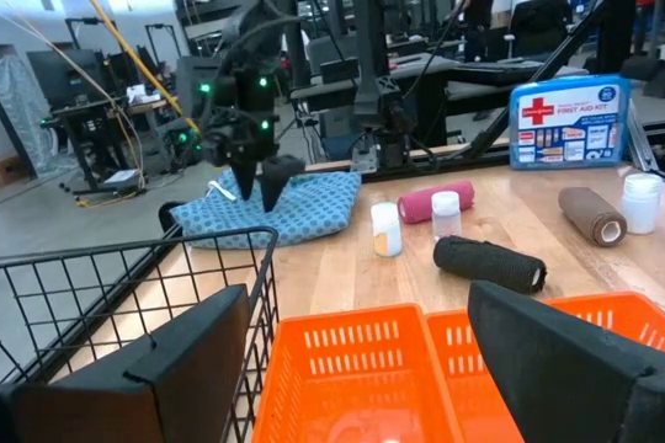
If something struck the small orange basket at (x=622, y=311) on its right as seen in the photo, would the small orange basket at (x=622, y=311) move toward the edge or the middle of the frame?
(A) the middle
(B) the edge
A
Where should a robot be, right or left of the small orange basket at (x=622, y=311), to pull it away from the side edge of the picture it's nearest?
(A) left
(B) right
A
